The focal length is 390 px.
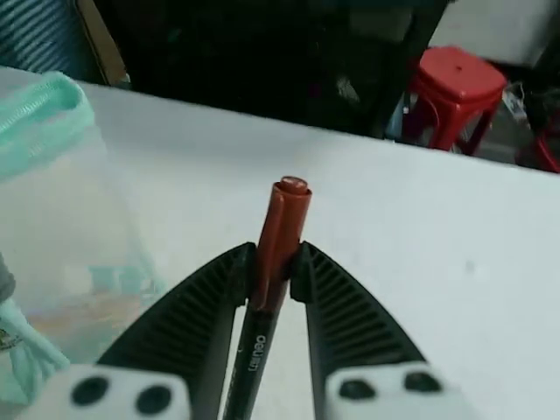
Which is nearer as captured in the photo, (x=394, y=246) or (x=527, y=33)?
(x=394, y=246)

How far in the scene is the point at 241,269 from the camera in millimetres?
120

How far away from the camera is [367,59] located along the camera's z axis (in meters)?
0.585

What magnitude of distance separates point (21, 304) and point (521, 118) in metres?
2.291

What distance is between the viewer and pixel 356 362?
0.088 metres

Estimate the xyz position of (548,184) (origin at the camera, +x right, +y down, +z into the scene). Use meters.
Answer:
(0.414, -0.042, 0.631)

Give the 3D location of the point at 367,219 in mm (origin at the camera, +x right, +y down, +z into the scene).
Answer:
(104, 12, 518)

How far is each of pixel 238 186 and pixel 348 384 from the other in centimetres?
41.0

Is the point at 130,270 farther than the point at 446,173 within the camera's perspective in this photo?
No

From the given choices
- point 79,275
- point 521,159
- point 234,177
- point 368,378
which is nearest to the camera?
point 368,378

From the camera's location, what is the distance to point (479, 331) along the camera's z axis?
0.433 m

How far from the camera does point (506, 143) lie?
6.120 ft

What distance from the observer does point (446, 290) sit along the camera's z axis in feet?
1.517

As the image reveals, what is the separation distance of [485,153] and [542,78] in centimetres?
59.1

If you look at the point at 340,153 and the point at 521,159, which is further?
the point at 521,159

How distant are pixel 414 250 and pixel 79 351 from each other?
14.79 inches

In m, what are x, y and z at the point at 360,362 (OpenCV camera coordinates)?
(0.016, 0.034, 0.088)

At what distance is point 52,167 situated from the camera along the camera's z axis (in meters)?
0.453

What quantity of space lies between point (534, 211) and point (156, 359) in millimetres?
633

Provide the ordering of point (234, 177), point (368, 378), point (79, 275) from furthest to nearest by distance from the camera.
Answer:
1. point (234, 177)
2. point (79, 275)
3. point (368, 378)

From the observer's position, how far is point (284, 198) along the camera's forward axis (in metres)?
0.131

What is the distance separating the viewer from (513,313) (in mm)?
457

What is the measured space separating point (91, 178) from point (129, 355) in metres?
0.415
